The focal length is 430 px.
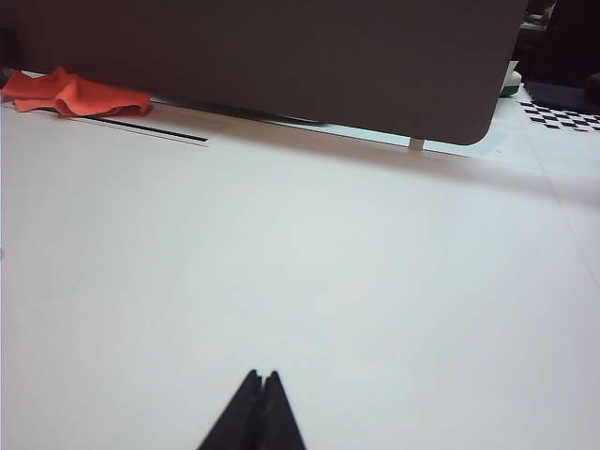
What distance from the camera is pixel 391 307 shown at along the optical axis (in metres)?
0.371

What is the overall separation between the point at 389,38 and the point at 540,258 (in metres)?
0.373

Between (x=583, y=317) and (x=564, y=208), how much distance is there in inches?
9.20

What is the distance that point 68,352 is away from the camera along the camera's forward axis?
0.302 m

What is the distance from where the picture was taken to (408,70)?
0.643 meters

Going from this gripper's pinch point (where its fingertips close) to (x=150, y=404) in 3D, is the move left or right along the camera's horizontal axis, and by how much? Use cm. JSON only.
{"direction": "left", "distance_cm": 8.9}

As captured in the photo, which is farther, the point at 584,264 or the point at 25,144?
the point at 25,144

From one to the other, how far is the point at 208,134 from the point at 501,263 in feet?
1.571

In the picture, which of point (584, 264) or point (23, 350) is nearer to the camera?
point (23, 350)

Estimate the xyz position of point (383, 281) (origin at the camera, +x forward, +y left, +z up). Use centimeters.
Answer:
(40.1, -7.4, -5.5)

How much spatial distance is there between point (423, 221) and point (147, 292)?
0.315 m

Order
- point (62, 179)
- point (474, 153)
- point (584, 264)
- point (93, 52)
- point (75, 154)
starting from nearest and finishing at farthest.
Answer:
point (584, 264), point (62, 179), point (75, 154), point (474, 153), point (93, 52)

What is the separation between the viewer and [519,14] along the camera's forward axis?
0.569 m

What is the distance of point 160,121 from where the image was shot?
727 mm

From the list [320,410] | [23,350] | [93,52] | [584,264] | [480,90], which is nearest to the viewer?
[320,410]

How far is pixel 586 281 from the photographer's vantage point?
0.428m

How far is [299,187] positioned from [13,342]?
350 millimetres

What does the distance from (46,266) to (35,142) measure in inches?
12.36

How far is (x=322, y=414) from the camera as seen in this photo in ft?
0.905

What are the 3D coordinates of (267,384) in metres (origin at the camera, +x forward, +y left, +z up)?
(0.280, 0.025, -0.105)

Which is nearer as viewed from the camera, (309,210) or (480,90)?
(309,210)

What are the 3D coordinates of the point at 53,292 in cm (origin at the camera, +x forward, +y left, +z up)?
(35.1, 20.6, -5.7)

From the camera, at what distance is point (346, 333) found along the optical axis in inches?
13.40

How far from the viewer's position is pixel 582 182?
652 mm

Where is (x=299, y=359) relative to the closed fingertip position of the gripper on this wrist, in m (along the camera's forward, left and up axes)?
(0.218, -0.005, -0.063)

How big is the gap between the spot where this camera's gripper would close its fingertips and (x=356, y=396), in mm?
215

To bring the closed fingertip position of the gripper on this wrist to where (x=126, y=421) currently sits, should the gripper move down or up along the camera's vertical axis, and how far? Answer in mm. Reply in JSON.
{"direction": "down", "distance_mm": 83}
